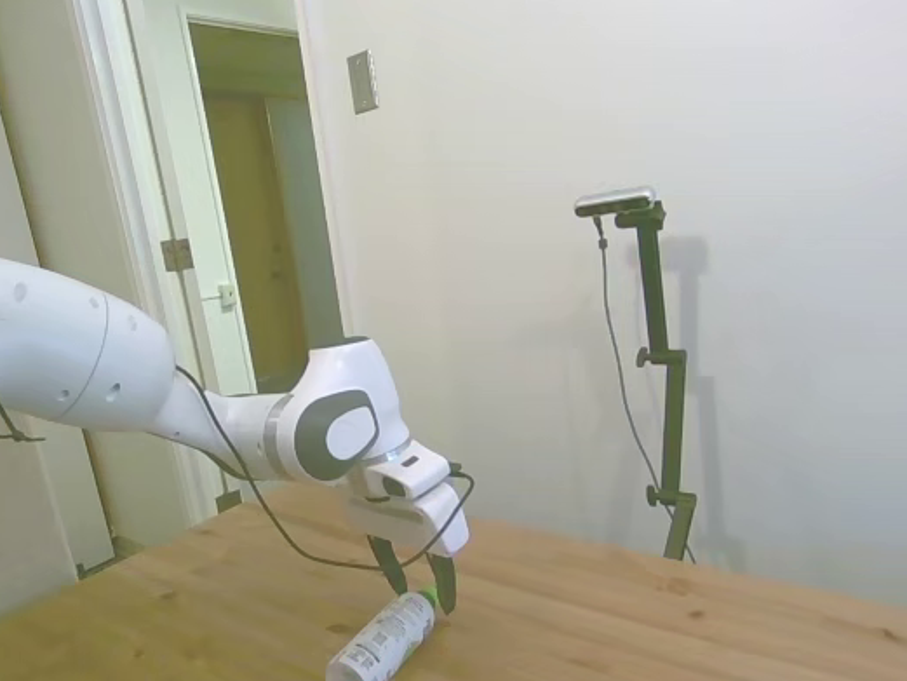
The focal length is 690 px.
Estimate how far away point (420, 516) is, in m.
0.767
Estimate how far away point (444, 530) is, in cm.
74.2
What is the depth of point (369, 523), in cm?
85.1
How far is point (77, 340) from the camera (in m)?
0.490
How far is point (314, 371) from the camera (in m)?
0.723
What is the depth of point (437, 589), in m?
0.813
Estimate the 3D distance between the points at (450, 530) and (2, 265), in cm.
48.8
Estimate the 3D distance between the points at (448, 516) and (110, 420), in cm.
36.8
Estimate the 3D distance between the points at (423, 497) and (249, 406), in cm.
21.2
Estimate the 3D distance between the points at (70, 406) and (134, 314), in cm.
8.5
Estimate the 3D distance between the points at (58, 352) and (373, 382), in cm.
33.8
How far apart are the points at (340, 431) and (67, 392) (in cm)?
26.5
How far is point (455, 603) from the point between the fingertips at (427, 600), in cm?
4.8
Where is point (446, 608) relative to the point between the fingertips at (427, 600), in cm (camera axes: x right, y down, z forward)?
2.1, -0.3, -4.5
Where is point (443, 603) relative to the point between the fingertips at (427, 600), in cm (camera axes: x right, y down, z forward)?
1.6, -0.9, -4.7
